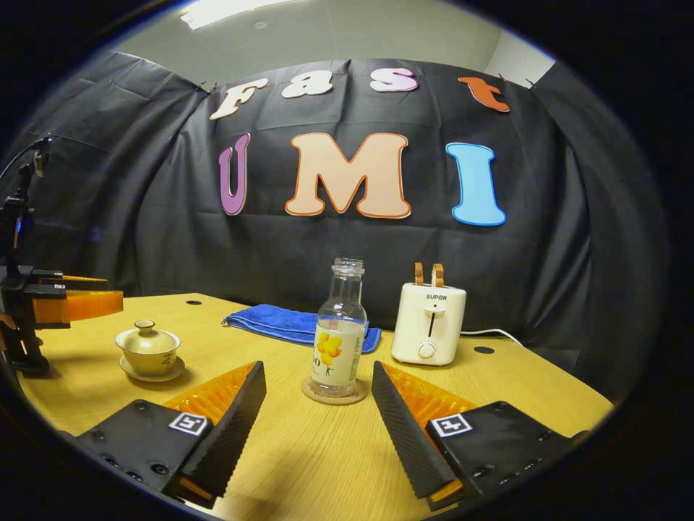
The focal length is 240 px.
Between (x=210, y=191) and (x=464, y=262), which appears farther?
(x=210, y=191)

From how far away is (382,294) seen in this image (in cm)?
59.0

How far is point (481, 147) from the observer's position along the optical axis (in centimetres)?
51.7

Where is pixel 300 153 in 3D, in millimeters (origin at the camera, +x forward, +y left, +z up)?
(632, 136, 377)

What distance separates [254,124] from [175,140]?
39.6 cm

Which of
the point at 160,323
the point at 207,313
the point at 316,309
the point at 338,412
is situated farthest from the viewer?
the point at 316,309

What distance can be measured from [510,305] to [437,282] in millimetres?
304

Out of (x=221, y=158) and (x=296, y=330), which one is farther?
(x=221, y=158)

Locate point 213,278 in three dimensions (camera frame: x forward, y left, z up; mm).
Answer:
(718, 473, -73)

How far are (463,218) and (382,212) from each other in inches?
8.61

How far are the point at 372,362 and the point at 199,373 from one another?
0.285 meters

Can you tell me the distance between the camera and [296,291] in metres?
0.648

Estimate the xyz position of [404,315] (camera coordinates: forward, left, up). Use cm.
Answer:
(37.5, -10.0, -10.6)

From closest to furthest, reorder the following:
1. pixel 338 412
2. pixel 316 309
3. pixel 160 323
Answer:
pixel 338 412, pixel 160 323, pixel 316 309

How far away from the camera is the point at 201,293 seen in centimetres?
73.7

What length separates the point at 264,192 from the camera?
0.660 meters

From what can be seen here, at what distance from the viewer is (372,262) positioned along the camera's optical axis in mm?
594

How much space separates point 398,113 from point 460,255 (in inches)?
20.67

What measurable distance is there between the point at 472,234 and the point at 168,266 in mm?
1030

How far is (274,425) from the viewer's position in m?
0.162

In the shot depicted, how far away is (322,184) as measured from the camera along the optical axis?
2.035 feet

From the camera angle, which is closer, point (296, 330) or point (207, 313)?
point (296, 330)

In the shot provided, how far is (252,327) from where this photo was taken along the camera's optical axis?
44.5cm
